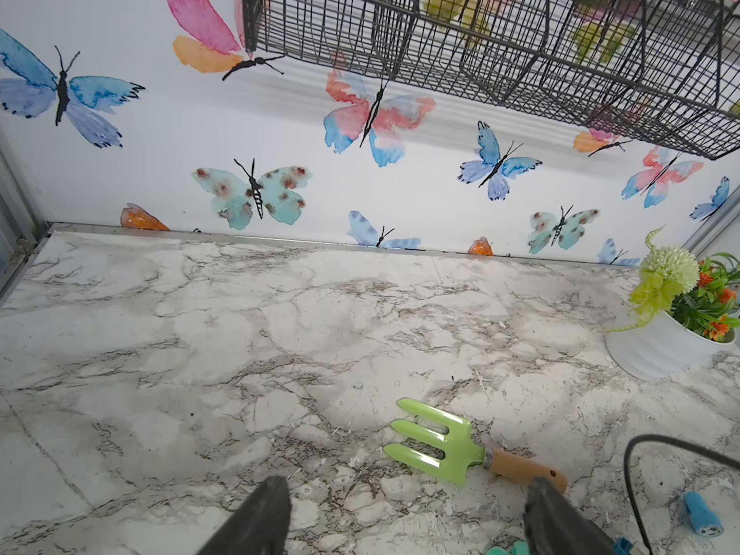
How far off is pixel [490, 372] from pixel [347, 544]? [mm]
Answer: 255
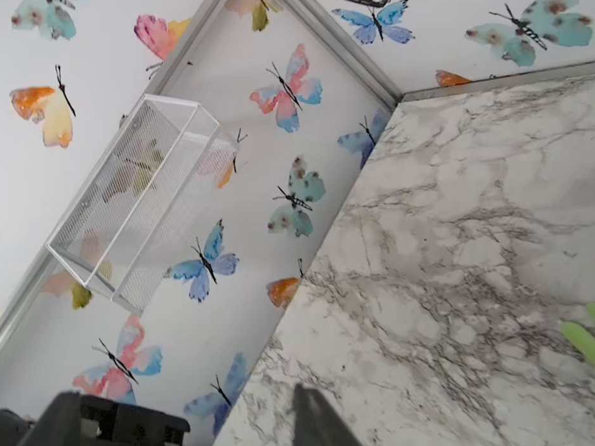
How far off is pixel [230, 425] from pixel [353, 126]? [mm]
Answer: 559
